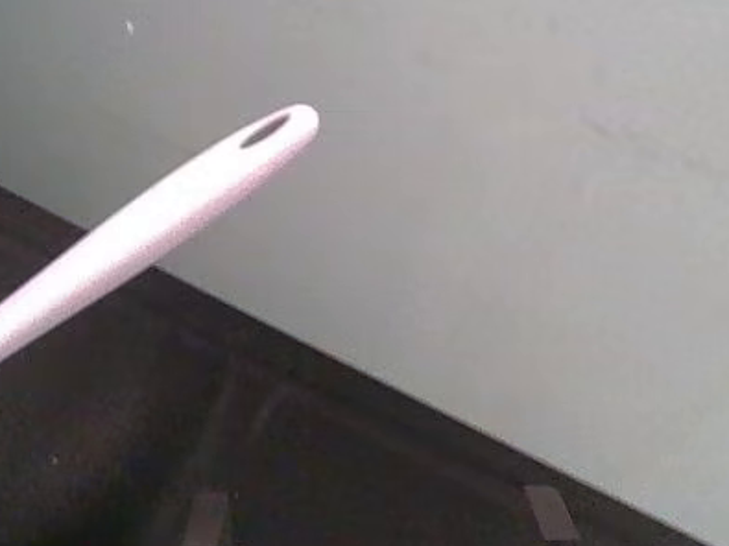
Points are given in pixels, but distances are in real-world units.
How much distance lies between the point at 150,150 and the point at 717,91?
0.523 m

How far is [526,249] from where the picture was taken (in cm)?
69.7

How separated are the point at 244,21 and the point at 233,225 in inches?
8.01

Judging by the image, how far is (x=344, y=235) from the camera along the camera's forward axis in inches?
28.44

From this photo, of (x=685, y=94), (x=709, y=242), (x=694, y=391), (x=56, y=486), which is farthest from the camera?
(x=694, y=391)

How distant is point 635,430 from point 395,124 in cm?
39.4

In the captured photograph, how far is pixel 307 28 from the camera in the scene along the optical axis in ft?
2.131

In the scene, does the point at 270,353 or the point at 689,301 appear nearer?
the point at 270,353

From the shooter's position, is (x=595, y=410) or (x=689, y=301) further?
(x=595, y=410)

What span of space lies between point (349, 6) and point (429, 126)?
12.8cm

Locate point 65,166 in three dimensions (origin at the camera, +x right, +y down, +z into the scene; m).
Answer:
(-0.315, -0.112, 0.745)

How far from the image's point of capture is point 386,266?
728 mm

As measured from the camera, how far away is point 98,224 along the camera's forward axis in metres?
0.763

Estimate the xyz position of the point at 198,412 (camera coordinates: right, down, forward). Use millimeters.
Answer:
(-97, 81, 423)

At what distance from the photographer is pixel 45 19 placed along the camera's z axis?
687 millimetres

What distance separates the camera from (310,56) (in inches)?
25.93

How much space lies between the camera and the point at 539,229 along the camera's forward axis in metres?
0.687

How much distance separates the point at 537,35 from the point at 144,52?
0.365 metres

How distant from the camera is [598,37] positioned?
61.2cm

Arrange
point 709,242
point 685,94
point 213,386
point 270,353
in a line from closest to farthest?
point 213,386, point 270,353, point 685,94, point 709,242

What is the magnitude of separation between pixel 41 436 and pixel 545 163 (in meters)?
0.476

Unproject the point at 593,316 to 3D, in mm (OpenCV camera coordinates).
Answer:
(219, 41, 712)

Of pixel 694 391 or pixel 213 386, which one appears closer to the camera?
pixel 213 386
